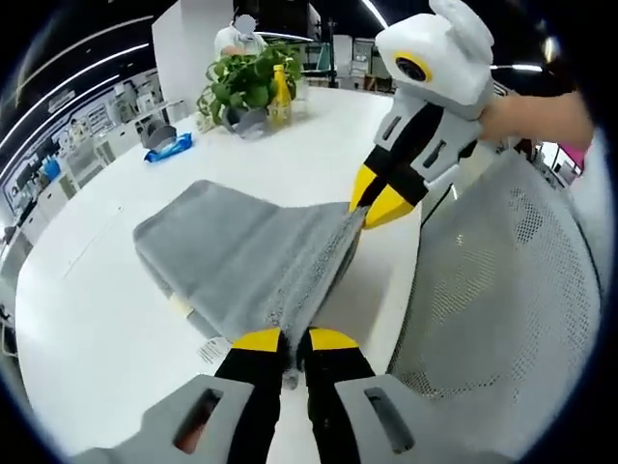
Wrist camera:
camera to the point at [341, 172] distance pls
39.0 cm
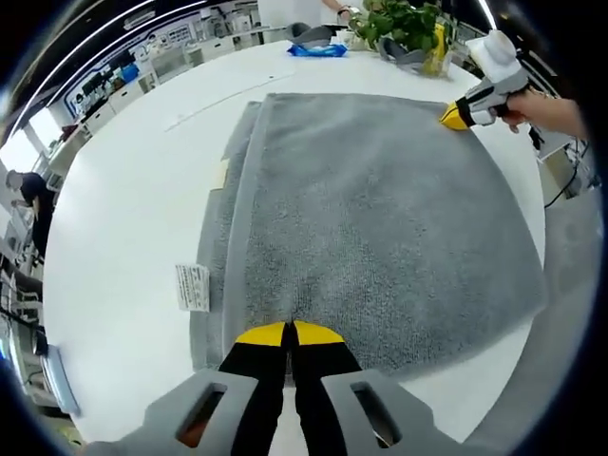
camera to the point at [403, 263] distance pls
12.3 cm
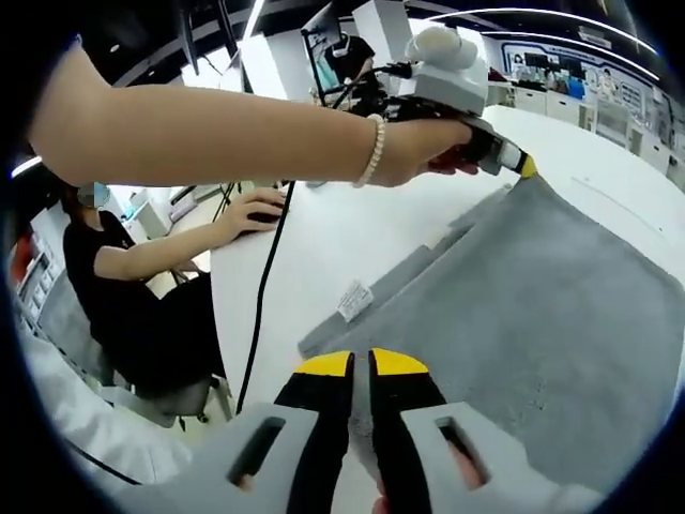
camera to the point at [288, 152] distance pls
12.1 cm
